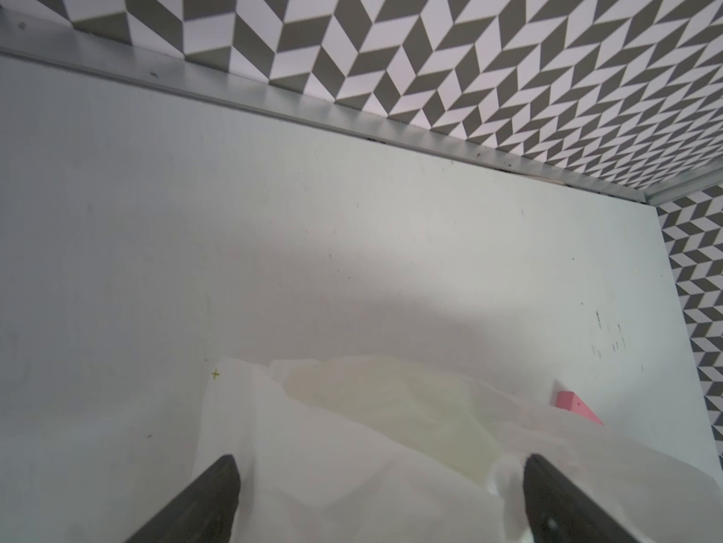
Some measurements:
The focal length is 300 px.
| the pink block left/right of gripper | Right |
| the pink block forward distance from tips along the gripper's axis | 16.8 cm |
